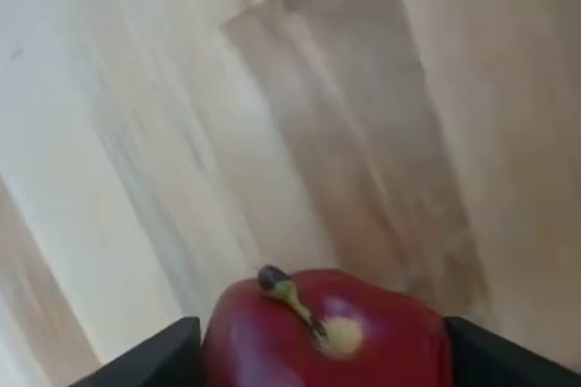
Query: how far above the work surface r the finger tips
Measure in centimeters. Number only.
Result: 1.5
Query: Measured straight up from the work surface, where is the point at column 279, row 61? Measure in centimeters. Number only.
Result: 0.0
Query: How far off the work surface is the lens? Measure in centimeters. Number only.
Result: 10.9
